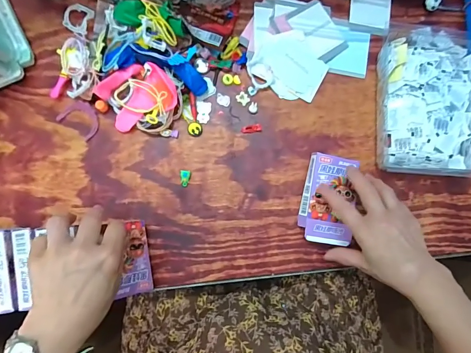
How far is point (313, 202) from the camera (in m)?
0.45
